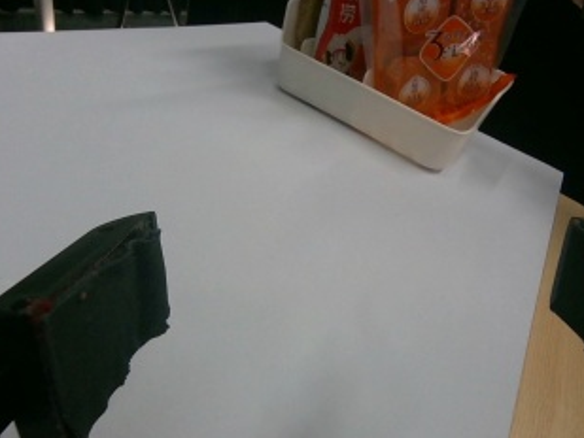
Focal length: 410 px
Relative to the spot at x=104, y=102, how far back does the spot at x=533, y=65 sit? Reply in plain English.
Around 0.327 m, I think.

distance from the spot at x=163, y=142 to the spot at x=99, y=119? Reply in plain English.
Looks like 0.051 m.

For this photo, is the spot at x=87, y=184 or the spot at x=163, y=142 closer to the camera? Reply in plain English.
the spot at x=87, y=184

